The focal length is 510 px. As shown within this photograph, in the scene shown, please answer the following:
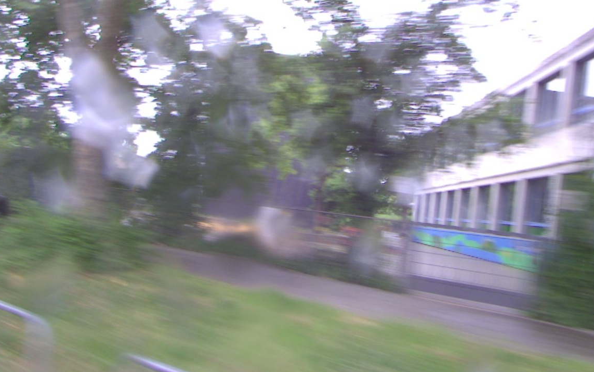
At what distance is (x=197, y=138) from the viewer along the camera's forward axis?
12470 millimetres

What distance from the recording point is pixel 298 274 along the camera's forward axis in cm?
1010

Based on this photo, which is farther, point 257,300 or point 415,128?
point 415,128

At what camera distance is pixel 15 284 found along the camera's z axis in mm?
7194

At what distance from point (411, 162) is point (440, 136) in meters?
1.40

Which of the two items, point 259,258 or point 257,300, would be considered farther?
point 259,258

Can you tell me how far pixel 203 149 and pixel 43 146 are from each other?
7174mm

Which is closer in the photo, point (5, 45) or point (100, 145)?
point (100, 145)

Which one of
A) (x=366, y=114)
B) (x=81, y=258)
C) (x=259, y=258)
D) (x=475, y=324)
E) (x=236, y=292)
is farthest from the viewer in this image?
(x=366, y=114)

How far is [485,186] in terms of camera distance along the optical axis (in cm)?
2419

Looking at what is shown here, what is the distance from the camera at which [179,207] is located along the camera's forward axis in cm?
1283

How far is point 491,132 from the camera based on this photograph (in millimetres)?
11008

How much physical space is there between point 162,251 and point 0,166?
29.4 ft

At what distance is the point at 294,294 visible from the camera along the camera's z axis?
7.94 metres

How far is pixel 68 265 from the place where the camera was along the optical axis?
8.02 m

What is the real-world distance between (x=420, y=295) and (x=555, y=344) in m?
3.36

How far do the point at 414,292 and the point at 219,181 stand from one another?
16.6 ft

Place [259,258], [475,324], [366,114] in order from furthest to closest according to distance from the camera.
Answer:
1. [366,114]
2. [259,258]
3. [475,324]

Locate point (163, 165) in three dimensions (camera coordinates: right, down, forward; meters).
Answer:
(-3.31, -0.48, 13.21)

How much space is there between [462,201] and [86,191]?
2312 centimetres

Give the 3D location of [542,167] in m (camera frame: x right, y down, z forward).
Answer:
(8.91, -0.67, 18.02)

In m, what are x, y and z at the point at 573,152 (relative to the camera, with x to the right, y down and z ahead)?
(8.92, -1.05, 15.97)

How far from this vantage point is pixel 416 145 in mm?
9613
